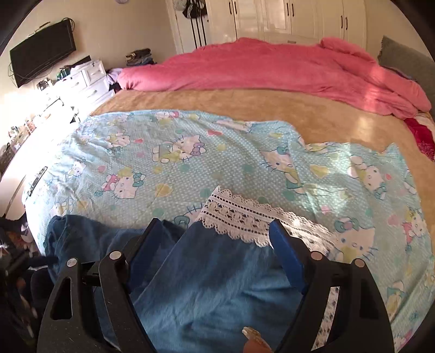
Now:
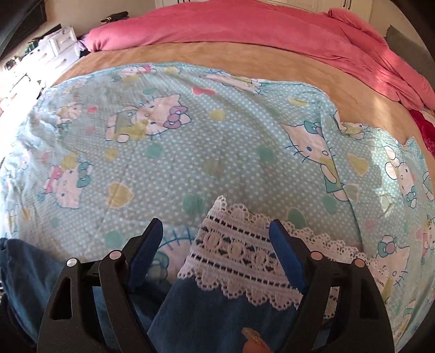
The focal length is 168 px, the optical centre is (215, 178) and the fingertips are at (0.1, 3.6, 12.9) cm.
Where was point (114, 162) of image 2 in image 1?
[160, 173]
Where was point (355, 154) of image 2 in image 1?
[317, 164]
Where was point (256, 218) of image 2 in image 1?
[235, 197]
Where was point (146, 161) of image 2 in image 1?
[180, 173]
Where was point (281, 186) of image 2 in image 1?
[255, 184]
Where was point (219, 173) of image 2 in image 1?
[220, 178]
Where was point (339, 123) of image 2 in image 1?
[304, 144]
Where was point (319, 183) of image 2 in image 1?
[281, 183]
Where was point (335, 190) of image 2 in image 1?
[295, 187]
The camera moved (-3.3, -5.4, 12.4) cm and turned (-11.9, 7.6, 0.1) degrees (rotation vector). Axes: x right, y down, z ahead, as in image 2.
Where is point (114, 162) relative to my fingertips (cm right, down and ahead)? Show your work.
Same point in image 1: (160, 173)
Lens distortion: too large to triangulate
Estimated depth ≈ 16.5 cm
Right of the camera ≈ -11.5 cm
Down from the camera ≈ -1.9 cm
Offset = (right, down, depth) − fingertips = (-11.5, -1.9, 16.5) − (0.1, 3.6, 12.9) = (-11.6, -5.5, 3.6) cm
Between the fingers? no
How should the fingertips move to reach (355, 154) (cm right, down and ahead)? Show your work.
Same point in image 1: (317, 164)
Lens distortion: too large to triangulate
Estimated depth ≈ 16.5 cm
Right of the camera ≈ 18.9 cm
Down from the camera ≈ -3.3 cm
Offset = (right, down, depth) − fingertips = (18.9, -3.3, 16.5) − (0.1, 3.6, 12.9) = (18.8, -6.9, 3.6) cm
Between the fingers? no
